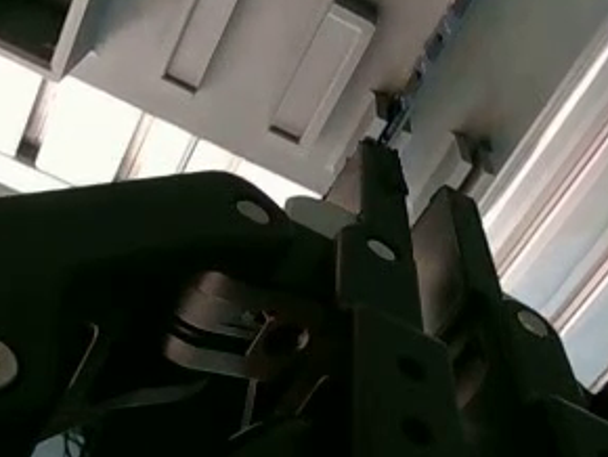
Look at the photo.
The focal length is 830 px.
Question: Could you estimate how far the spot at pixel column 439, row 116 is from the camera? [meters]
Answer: About 0.320 m.

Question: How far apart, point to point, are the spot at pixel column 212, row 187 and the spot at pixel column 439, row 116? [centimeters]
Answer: Roughly 21.6 cm.

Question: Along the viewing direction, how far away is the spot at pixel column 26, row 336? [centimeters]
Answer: The camera is 8.0 cm from the spot at pixel column 26, row 336.

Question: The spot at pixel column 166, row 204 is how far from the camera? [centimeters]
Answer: About 10.9 cm.

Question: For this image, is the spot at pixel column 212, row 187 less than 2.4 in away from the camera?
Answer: no

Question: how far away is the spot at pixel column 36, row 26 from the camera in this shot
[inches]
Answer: Estimated at 11.8 in.

